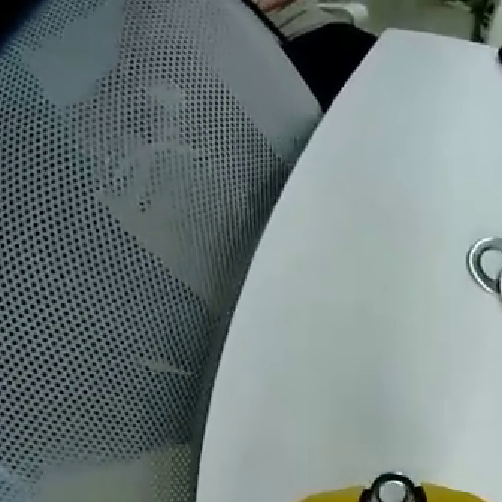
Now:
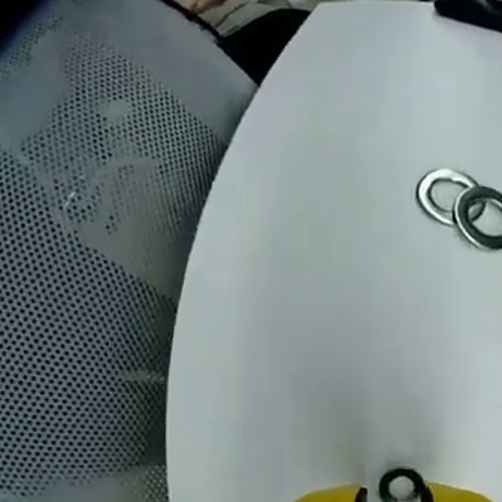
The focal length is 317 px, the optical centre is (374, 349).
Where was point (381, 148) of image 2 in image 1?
[440, 206]
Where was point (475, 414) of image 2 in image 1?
[491, 465]
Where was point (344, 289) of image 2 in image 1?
[393, 339]
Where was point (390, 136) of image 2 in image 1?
[449, 195]
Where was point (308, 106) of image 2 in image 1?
[373, 147]
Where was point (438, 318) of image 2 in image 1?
[472, 378]
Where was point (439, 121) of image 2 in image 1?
[494, 186]
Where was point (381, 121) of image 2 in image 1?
[441, 177]
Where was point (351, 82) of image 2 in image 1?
[416, 129]
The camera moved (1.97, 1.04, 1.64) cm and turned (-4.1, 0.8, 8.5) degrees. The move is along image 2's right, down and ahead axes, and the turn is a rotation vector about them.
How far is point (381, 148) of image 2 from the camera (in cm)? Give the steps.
In image 1: (440, 206)
Lens distortion: too large to triangulate
Depth by eye ≈ 15.8 cm
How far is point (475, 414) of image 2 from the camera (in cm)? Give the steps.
In image 1: (491, 465)
Lens distortion: too large to triangulate
Depth by eye ≈ 13.5 cm
